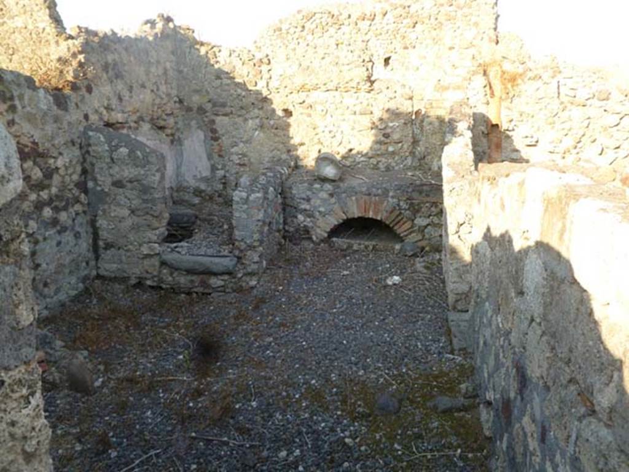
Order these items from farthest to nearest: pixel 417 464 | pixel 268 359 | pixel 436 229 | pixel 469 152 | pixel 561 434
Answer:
pixel 436 229, pixel 469 152, pixel 268 359, pixel 417 464, pixel 561 434

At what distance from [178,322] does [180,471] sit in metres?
2.14

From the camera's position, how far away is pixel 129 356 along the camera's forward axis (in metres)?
4.44

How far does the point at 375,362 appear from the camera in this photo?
4.19m

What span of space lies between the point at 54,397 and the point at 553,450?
3.39 meters

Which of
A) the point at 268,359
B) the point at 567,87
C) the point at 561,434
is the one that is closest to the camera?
the point at 561,434

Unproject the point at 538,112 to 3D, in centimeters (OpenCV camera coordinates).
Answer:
(359, -198, 830)

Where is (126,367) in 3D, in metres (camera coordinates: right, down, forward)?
(-1.56, 1.09, 4.28)

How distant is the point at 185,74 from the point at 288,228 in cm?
329

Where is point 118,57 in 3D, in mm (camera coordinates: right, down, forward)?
(-2424, -2204, 6391)

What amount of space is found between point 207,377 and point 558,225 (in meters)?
3.11

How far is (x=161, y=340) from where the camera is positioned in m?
4.73

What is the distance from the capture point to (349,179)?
303 inches

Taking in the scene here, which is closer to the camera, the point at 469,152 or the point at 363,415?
the point at 363,415

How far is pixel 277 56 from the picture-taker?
8680 mm

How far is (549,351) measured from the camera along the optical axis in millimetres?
1890

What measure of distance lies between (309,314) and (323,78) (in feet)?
15.8

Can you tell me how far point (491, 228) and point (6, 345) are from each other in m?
2.71

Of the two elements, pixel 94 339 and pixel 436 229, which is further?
pixel 436 229

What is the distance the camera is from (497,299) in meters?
2.96

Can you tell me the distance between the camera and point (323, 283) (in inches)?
231

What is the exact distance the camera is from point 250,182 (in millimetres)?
6285

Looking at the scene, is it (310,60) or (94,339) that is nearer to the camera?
(94,339)
